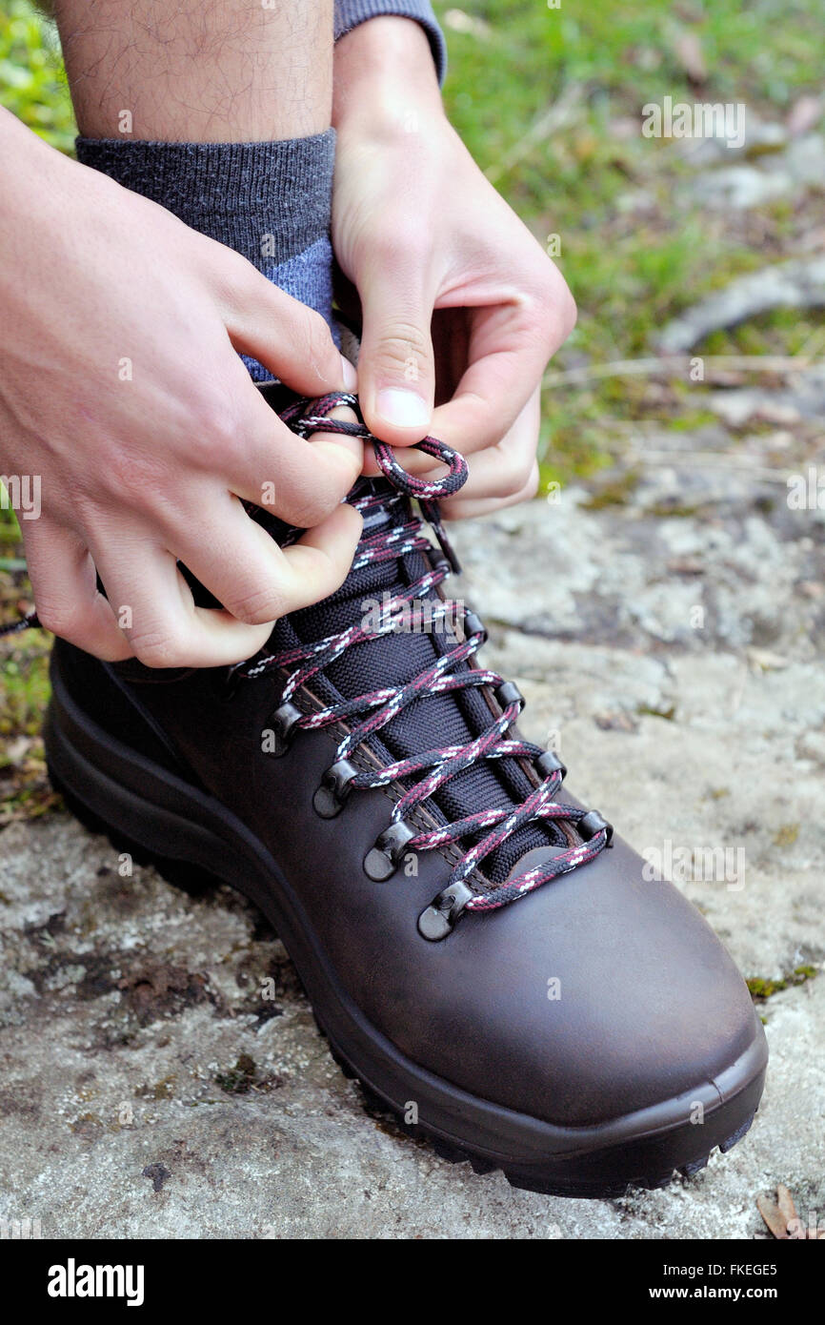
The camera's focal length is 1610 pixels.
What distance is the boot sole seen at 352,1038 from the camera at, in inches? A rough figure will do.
19
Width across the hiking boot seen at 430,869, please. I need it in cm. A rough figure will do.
10
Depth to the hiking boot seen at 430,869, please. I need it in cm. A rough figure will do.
48
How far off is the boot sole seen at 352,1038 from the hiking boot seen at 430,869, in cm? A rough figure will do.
6
